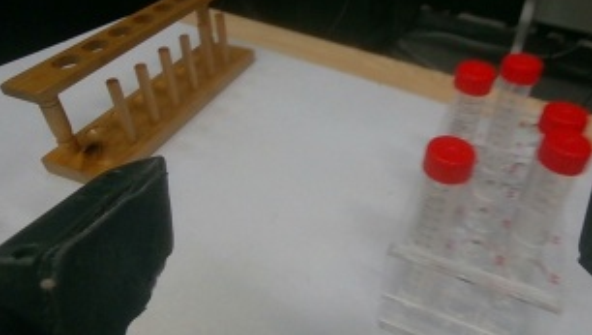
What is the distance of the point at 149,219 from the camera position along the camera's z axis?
80 mm

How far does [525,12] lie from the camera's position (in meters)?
1.45

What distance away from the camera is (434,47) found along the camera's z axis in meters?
1.84

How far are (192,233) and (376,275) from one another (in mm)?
134

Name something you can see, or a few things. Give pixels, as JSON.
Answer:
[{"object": "clear plastic rack", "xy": [463, 310]}]

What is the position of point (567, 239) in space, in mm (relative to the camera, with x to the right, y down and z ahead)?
(195, 52, 287)

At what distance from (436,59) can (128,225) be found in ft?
6.13

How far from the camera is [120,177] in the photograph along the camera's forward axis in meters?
0.08

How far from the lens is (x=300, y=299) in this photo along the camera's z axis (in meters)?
0.27

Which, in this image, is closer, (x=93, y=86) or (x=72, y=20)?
(x=93, y=86)

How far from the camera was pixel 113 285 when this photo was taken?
70 mm

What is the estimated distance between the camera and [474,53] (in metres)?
1.79

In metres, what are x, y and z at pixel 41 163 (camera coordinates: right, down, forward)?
(-0.217, -0.004, 0.379)

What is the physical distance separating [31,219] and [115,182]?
305mm

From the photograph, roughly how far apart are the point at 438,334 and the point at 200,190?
0.21 metres

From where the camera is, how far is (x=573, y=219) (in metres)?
0.30

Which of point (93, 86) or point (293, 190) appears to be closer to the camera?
point (293, 190)

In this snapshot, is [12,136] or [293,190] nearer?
[293,190]
